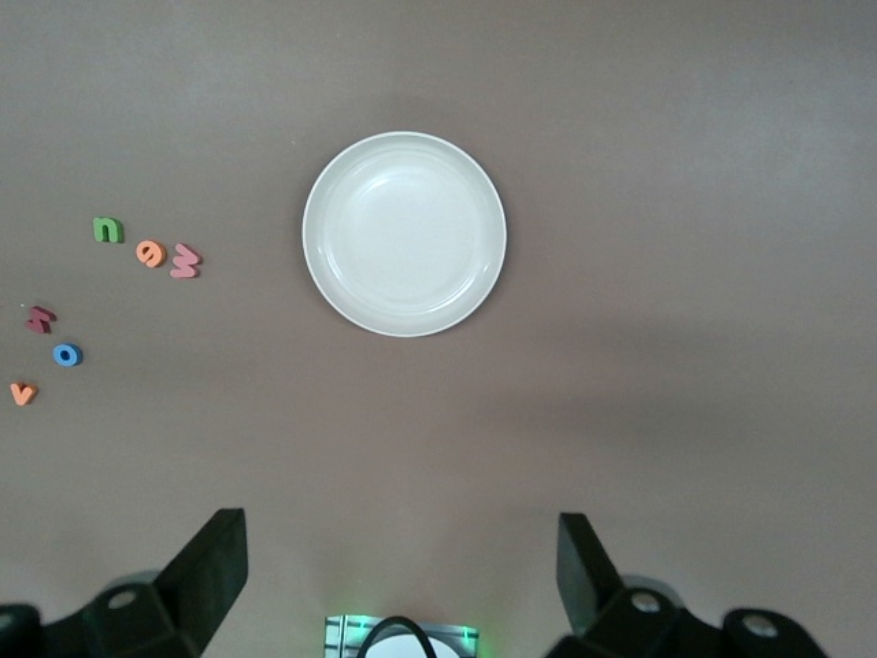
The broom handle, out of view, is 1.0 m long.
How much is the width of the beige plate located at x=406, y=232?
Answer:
Something like 0.199 metres.
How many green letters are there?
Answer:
There is one green letter.
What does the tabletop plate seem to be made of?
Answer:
Glazed ceramic or smooth plastic
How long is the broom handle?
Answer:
1.0 m
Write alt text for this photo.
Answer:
A round plate and a few colorful toy letters lie on a plain grey-brown surface, with black gripper parts at the bottom edge.
